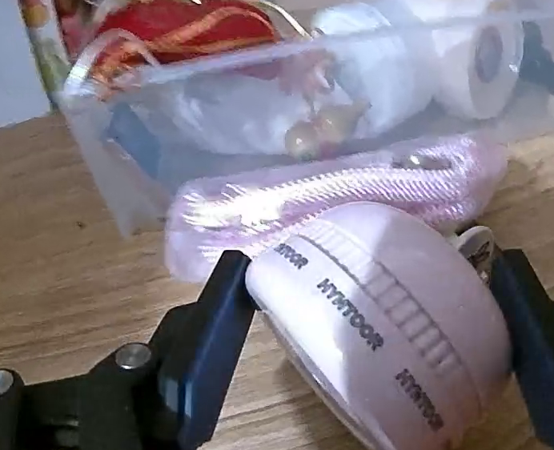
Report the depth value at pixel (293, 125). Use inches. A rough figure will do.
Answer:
8
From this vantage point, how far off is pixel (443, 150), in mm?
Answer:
158
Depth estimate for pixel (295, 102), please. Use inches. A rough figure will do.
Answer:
7
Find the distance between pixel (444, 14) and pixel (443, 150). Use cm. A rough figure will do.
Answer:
9
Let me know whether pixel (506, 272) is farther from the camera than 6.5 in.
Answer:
no
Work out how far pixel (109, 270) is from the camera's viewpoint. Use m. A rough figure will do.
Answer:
0.21
